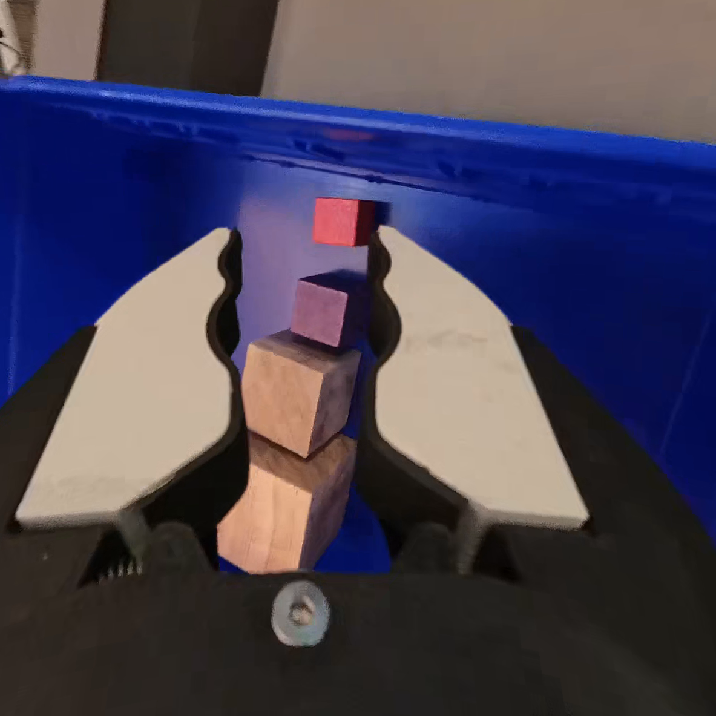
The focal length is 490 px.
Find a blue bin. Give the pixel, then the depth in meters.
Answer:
(479,133), 0.101 meters

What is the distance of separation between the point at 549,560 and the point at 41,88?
0.620 feet

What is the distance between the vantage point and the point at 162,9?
0.228m

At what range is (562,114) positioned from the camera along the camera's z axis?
0.182 m

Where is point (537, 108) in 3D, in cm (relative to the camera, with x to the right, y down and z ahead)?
(6.9, -9.8, 18.4)

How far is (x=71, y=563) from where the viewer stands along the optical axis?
58 mm

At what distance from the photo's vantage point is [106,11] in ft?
0.790

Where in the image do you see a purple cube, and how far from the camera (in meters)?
(321, 312), 0.209 meters

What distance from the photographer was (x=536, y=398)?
8.3 cm

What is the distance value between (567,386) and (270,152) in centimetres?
16.7

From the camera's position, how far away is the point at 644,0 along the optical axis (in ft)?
0.534

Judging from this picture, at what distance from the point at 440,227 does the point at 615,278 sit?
68 millimetres

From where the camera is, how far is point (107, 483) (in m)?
0.065

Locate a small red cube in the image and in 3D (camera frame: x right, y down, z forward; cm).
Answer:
(343,223), at (-0.7, -5.9, 20.2)

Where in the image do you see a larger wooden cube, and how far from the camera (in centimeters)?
(284,511), 21.1 centimeters

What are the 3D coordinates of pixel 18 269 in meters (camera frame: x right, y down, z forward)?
(-0.157, -0.041, 0.206)

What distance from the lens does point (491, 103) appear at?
18.9 cm

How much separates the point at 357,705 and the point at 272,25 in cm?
25.4
